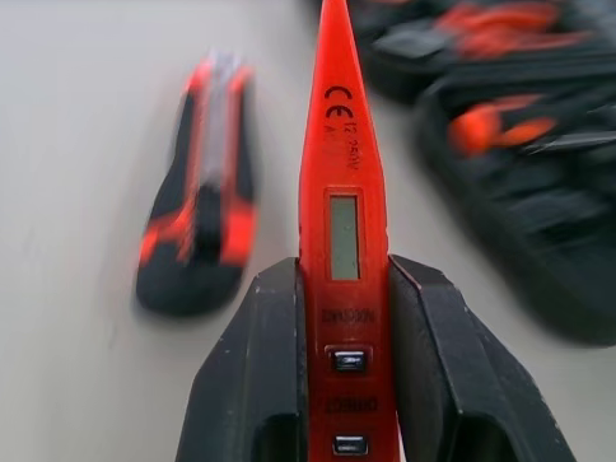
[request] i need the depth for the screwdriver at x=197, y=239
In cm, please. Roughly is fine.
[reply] approximately 16 cm
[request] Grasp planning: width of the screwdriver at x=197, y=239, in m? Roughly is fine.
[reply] approximately 0.03 m
